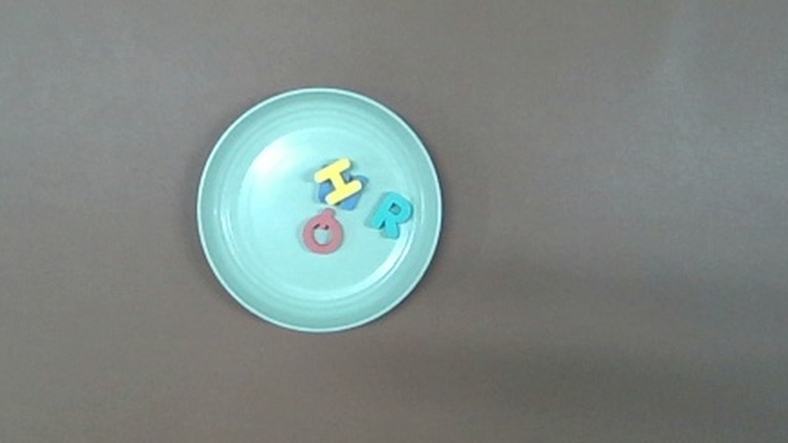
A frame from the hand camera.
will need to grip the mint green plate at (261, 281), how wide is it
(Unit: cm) About 20.0 centimeters across.
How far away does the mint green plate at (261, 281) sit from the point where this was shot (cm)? 59.5 centimeters from the camera.
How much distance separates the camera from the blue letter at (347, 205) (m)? Somewhere near 0.591 meters.
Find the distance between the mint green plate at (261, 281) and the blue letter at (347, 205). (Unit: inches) It's about 3.8 inches.
